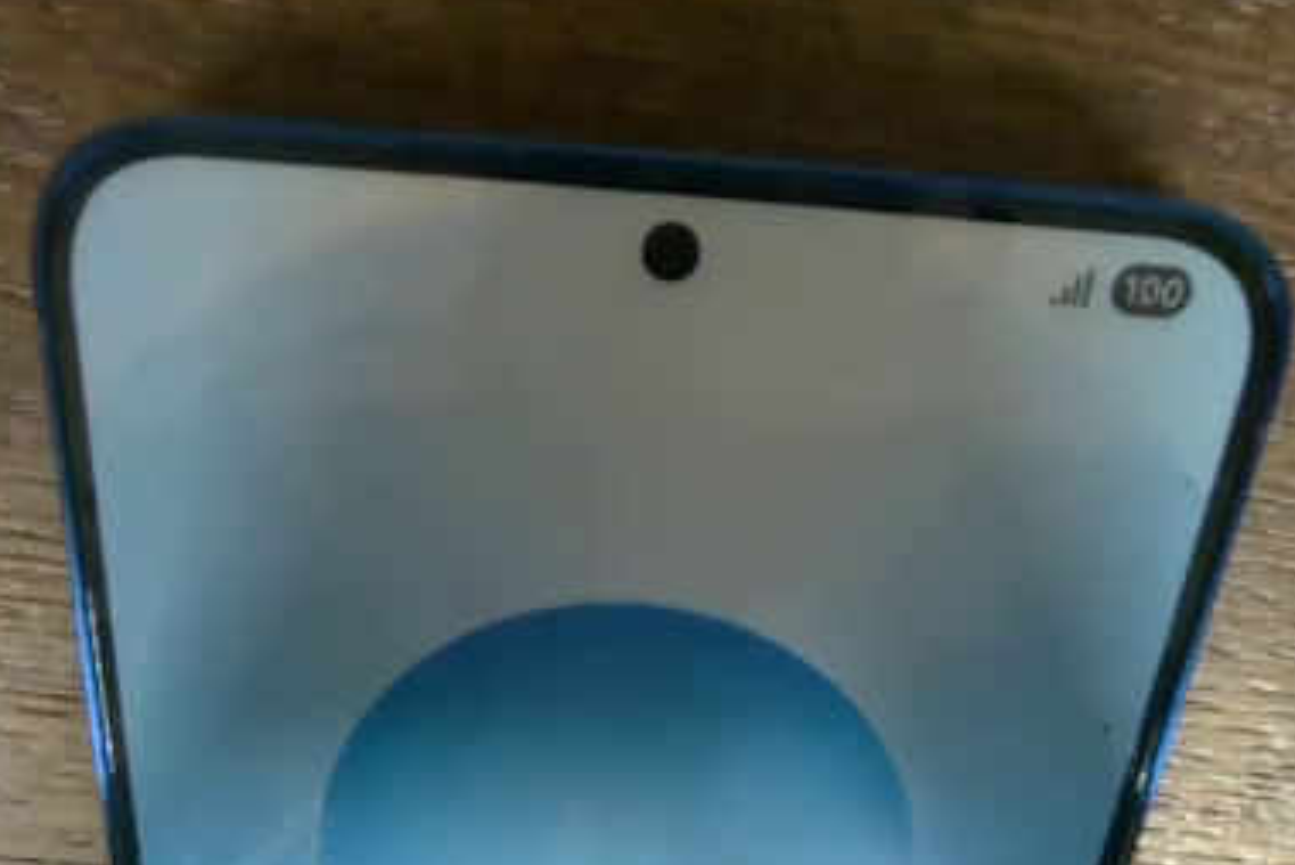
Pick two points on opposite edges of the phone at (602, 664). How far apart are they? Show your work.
Real size ≈ 7.7 cm
Edge pixels: (87, 664), (1187, 664)
Apparent size = 1187 − 87 = 1100 px
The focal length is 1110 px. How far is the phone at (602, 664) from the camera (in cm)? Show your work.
Distance = focal length × real size ÷ apparent size = 1110 × 7.7 ÷ 1100 = 7.8 cm
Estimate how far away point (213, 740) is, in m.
0.080
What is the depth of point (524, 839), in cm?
8.3
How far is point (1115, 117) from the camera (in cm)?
7.3
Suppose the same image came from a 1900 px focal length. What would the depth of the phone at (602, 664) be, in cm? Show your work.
Distance = focal length × real size ÷ apparent size = 1900 × 7.7 ÷ 1100 = 13.3 cm
